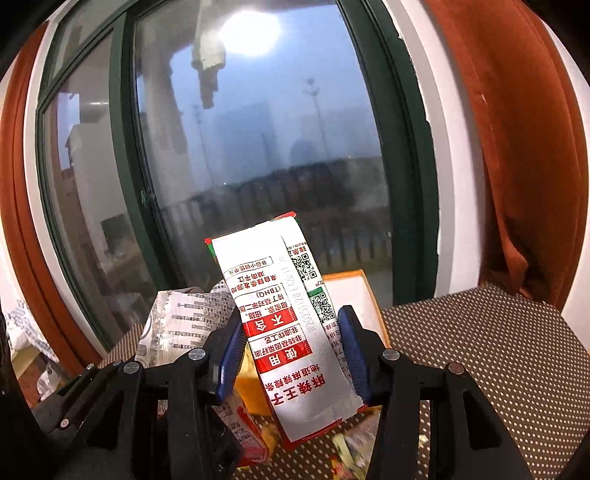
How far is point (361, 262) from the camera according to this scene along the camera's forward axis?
692 millimetres

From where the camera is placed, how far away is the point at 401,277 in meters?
0.662

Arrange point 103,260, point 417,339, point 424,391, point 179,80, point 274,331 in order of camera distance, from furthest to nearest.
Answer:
point 103,260, point 179,80, point 417,339, point 274,331, point 424,391

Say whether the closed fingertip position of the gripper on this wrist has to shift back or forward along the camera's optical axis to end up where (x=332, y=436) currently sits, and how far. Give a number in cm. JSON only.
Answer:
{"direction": "forward", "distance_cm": 11.9}

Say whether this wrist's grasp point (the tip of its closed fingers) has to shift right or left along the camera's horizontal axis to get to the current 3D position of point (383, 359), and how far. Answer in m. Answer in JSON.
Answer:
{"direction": "right", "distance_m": 0.032}

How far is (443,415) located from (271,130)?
663 millimetres

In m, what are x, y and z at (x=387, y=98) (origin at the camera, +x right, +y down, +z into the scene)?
(0.249, -0.410, 0.465)

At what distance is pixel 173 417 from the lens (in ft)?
0.147

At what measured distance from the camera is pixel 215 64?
0.490m

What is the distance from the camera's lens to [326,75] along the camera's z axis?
48.8 centimetres

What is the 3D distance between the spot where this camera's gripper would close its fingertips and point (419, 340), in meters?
0.375

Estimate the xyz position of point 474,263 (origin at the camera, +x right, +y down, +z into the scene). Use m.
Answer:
(0.492, 0.029, 0.472)

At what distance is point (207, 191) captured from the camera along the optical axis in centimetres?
65.5

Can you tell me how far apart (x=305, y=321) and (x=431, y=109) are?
0.573m

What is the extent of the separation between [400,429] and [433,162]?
0.601 meters

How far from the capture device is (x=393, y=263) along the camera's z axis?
65.2cm

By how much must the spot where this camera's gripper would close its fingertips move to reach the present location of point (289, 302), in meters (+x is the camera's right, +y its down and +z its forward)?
(-0.003, -0.012, -0.017)

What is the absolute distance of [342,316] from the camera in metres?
0.107

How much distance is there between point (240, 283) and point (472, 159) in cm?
56.6

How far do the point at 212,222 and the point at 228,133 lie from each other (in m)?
0.283

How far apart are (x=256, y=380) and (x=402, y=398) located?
0.242 metres

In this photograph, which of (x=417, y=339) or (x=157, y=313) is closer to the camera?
(x=157, y=313)

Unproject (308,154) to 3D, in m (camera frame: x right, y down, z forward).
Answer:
(0.042, -0.272, 0.586)

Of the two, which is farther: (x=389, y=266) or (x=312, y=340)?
(x=389, y=266)

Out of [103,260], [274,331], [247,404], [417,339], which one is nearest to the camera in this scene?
[274,331]

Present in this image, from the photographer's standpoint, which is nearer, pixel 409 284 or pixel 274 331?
pixel 274 331

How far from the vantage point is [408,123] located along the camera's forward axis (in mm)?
460
